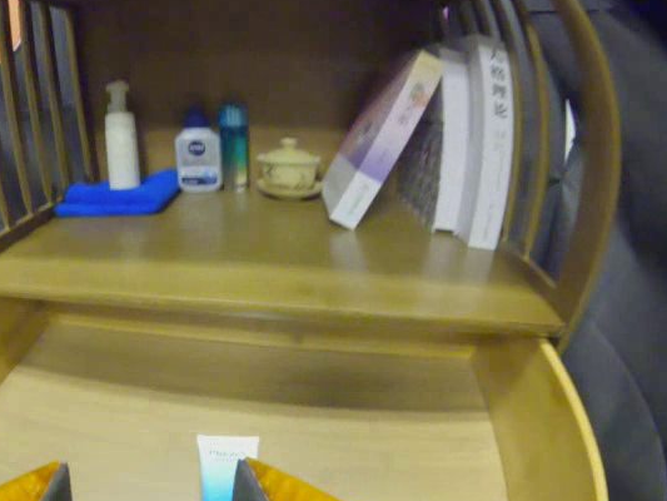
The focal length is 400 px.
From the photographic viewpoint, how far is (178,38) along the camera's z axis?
48.3 centimetres

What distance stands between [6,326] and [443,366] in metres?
0.45

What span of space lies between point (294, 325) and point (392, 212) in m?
0.21

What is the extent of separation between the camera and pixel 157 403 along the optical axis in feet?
0.98

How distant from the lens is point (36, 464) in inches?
7.94

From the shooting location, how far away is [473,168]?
410mm

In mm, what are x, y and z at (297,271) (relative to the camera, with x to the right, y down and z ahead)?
(-29, 19, 324)

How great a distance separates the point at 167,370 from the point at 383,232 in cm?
27.3

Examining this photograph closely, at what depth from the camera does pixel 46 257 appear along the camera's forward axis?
0.981 feet

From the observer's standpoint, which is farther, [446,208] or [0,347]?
[446,208]

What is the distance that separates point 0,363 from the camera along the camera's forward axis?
26.5cm

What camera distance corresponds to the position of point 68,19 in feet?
1.34

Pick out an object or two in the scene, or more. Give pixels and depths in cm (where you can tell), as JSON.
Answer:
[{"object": "folded blue cloth", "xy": [120, 198], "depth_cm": 43.3}, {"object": "cream lidded cup", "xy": [288, 167], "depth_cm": 50.2}, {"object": "tube", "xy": [223, 496]}, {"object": "white pump bottle", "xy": [123, 139], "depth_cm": 49.3}, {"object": "teal bottle", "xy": [233, 144], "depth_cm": 53.3}, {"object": "cabinet", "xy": [262, 271], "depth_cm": 31.9}]

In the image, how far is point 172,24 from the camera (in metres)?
0.47

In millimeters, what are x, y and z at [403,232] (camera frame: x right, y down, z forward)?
(79, -24, 440)

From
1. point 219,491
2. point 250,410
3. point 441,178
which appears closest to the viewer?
point 219,491

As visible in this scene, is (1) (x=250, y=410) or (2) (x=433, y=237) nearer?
(1) (x=250, y=410)

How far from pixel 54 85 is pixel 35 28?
11.1 centimetres
